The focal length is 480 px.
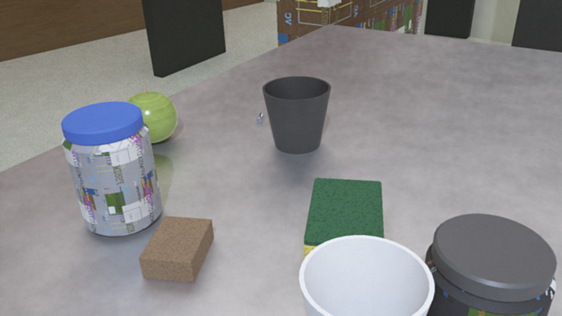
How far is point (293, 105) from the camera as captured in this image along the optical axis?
595 mm

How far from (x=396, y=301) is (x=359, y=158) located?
29.3 centimetres

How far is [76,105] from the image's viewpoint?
2.446 meters

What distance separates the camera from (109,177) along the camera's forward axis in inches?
18.10

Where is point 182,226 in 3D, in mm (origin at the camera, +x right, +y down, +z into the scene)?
(-96, 67, 469)

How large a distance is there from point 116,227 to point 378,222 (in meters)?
0.261

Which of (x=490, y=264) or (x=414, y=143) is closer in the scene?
(x=490, y=264)

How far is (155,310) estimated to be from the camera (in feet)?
1.340

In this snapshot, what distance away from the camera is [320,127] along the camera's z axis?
63.4 centimetres

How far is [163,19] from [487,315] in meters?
2.628

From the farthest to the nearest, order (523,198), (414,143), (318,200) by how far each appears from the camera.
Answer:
(414,143)
(523,198)
(318,200)

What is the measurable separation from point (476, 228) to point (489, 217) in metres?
0.019

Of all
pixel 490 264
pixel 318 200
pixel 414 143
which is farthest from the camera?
pixel 414 143

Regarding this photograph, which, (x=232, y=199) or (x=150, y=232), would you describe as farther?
(x=232, y=199)

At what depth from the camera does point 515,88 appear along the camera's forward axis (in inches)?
32.38

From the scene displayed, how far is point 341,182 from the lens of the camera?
0.524m

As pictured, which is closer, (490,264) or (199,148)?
(490,264)

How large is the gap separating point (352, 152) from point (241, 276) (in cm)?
26.7

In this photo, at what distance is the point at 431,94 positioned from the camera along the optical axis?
2.657ft

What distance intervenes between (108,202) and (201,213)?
102mm

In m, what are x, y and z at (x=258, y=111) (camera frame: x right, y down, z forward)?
(-0.036, -0.074, 0.771)

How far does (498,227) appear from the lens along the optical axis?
0.340 m

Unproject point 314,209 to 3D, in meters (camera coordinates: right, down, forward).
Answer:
(0.034, 0.051, 0.483)
